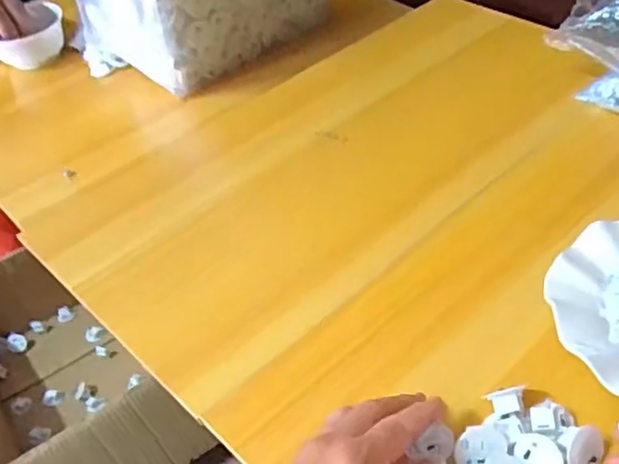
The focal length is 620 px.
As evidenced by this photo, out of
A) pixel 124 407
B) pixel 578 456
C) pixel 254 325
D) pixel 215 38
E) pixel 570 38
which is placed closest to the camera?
pixel 578 456

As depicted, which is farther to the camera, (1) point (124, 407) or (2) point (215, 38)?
(1) point (124, 407)

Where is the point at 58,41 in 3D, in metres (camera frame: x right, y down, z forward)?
(-0.333, -0.252, 0.974)

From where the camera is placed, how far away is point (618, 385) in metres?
0.36

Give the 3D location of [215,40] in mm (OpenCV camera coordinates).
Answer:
(-105, -226, 827)

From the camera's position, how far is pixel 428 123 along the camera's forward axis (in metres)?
0.66

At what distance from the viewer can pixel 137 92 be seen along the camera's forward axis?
917 millimetres

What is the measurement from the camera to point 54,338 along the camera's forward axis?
126.6cm

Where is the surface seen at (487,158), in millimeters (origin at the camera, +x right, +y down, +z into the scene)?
(174, -71, 595)

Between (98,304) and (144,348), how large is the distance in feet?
0.22

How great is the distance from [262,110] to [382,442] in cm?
47.4

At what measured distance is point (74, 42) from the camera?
0.97m

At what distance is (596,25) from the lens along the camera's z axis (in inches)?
23.47

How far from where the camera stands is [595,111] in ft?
2.01

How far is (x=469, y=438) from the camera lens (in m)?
0.36

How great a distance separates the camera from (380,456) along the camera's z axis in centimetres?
30.3

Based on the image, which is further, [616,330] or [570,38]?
[570,38]

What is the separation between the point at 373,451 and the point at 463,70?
1.710 feet

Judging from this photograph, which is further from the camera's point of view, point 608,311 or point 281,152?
point 281,152

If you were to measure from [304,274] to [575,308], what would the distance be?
0.727 feet

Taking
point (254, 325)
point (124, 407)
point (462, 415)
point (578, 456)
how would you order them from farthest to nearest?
point (124, 407) → point (254, 325) → point (462, 415) → point (578, 456)

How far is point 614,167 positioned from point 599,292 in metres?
0.17

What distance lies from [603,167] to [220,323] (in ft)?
1.20
